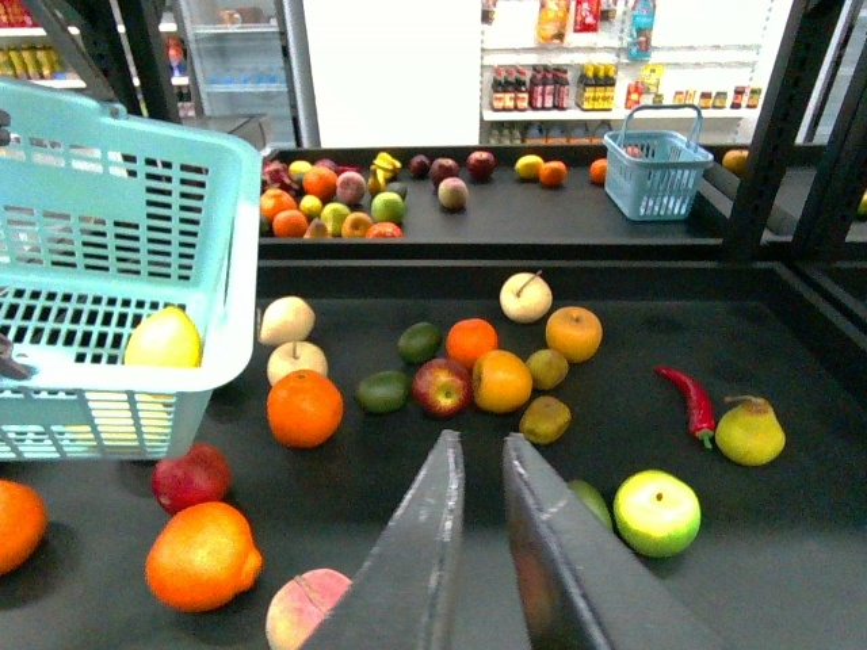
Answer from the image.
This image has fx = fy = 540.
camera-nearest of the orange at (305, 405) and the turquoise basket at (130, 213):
the turquoise basket
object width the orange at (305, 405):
9.5 centimeters
